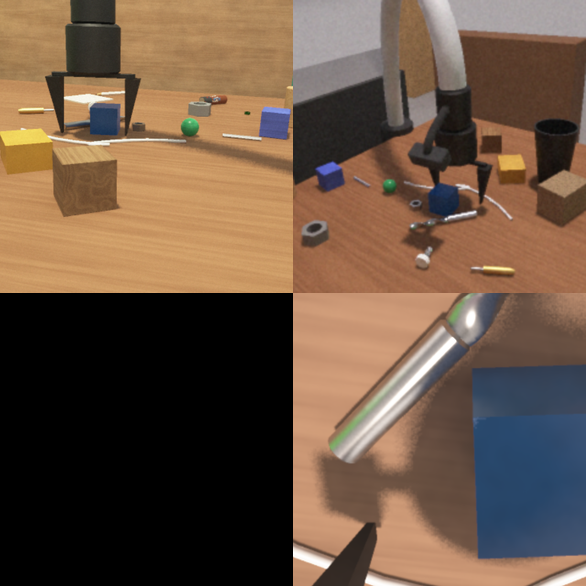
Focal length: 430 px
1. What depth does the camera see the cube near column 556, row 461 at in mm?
About 96 mm
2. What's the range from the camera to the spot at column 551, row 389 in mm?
About 106 mm
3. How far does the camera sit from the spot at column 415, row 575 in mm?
About 163 mm
